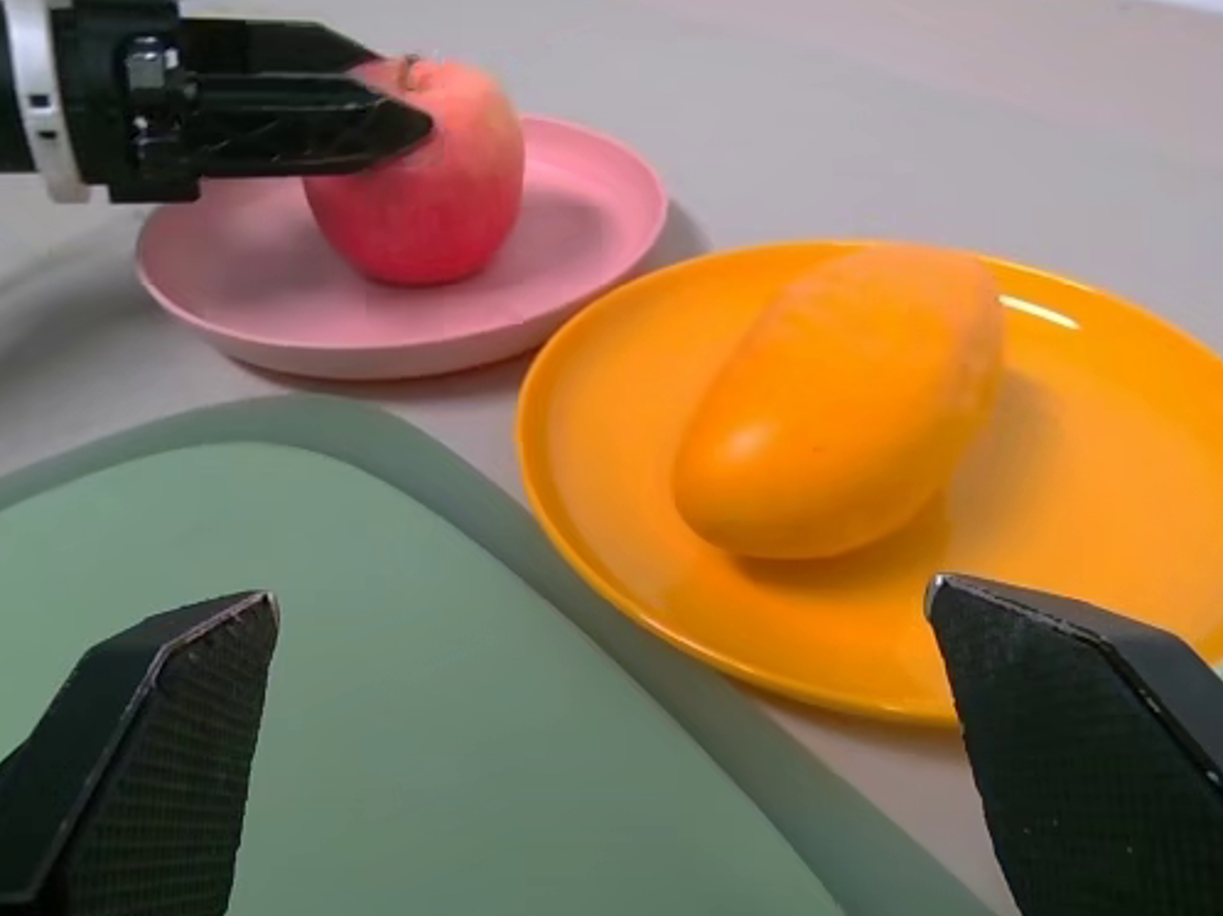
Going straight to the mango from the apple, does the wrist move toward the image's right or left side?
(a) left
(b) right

b

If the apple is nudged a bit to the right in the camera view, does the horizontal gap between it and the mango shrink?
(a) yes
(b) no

a

